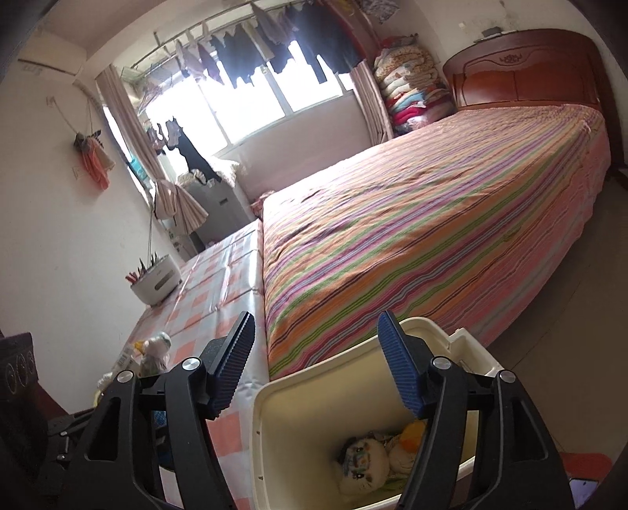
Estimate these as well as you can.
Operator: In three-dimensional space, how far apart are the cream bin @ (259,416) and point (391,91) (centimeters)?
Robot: 290.7 centimeters
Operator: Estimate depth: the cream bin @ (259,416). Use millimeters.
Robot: 214 millimeters
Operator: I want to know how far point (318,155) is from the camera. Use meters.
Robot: 2.661 meters
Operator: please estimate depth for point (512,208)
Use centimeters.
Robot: 36.4 centimeters
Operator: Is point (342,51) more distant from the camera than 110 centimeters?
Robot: yes
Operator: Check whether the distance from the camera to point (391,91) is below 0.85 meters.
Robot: no
